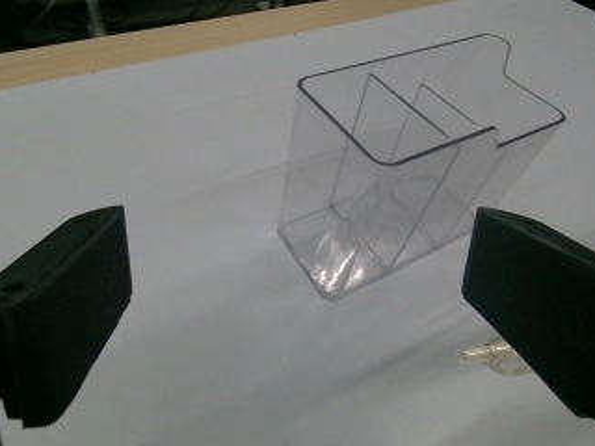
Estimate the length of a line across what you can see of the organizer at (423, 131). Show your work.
Physical size ≈ 14.5 cm
Edges: (282, 208), (524, 87)
Size in pixels = √((524 − 282)² + (208 − 87)²) = 271 px
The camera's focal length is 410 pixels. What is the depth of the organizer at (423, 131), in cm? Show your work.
Depth = focal length × physical size ÷ size in pixels = 410 × 14.5 ÷ 271 = 21.9 cm
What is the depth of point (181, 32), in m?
0.434
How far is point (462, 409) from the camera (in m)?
0.193
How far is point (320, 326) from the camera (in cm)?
21.5
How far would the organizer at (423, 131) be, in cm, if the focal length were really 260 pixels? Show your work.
Depth = focal length × physical size ÷ size in pixels = 260 × 14.5 ÷ 271 = 13.9 cm
